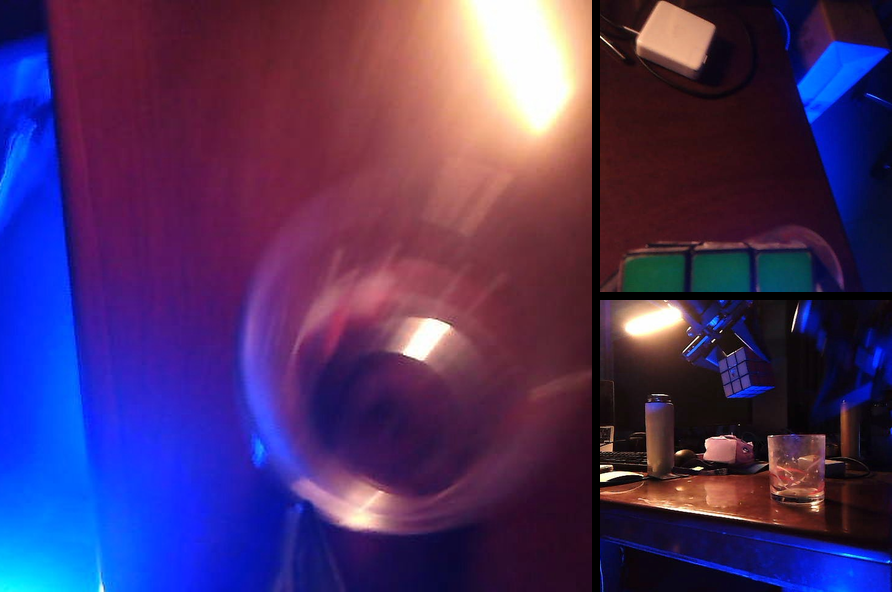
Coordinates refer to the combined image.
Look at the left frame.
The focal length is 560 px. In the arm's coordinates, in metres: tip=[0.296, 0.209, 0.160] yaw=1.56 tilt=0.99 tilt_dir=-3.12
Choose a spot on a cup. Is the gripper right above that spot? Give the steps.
Cup: at (393, 407)
Spot straight below the gripper: (338, 536)
Gap right in the picture ≈ 0.020 m
Gap up in the picture ≈ 0.044 m
Picture right, in the arm's axes = (cos(yaw), sin(yaw)) = (cos(1.56), sin(1.56)) = (0.011, 1.000)
Picture up, in the arm's axes = (-sin(yaw), cos(yaw)) = (-1.000, 0.011)
Move = gap right · picture right + gap up · picture up = 0.020 · (0.011, 1.000) + 0.044 · (-1.000, 0.011) = (-0.044, 0.020) m
Target = tip + move = (0.296, 0.209) + (-0.044, 0.020) = (0.252, 0.229) m
Length of the move = √((-0.044)² + 0.020²) = 0.048 m
Lined up (within 0.02 m)? 0.048 ≥ 0.02, so no
